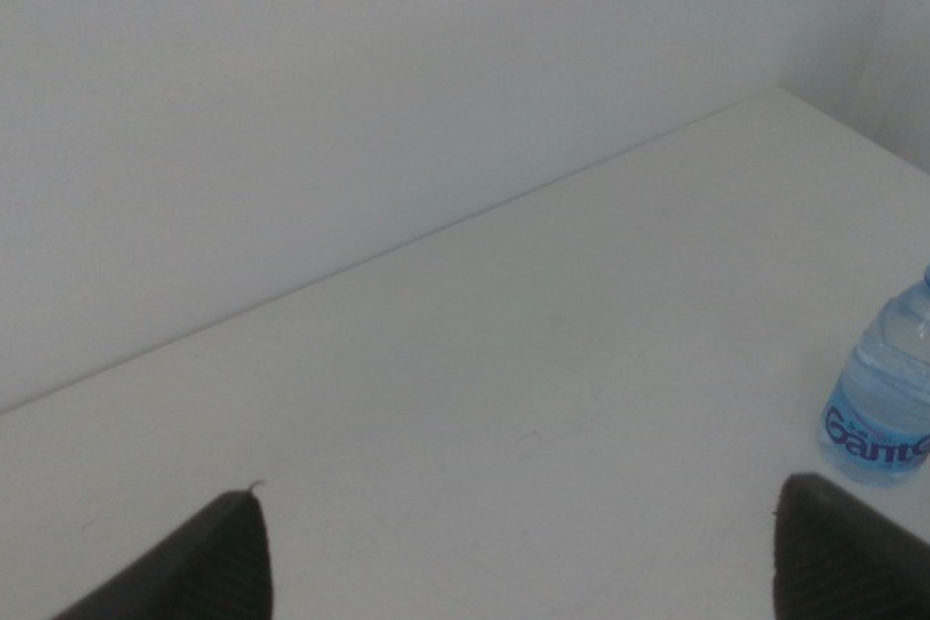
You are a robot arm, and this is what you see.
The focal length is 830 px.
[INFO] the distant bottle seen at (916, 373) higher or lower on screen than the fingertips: Higher
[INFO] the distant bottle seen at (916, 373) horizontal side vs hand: Right
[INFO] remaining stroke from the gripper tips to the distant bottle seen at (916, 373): 30.0 cm
